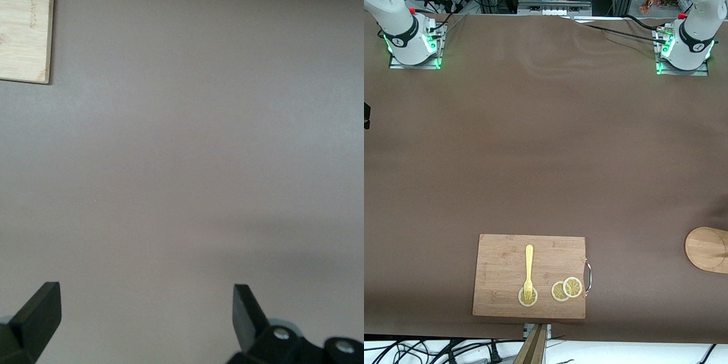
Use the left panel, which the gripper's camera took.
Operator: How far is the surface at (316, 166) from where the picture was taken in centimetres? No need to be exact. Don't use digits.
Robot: Fifty-five centimetres
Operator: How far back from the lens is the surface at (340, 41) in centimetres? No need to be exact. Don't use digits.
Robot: Fifty-two centimetres
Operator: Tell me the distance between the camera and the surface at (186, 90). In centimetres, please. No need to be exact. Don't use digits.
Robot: Fifty-three centimetres
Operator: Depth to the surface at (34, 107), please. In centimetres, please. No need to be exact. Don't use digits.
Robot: Fifty-two centimetres
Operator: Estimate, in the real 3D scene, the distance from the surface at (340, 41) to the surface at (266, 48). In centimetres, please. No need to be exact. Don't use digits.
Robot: Thirteen centimetres
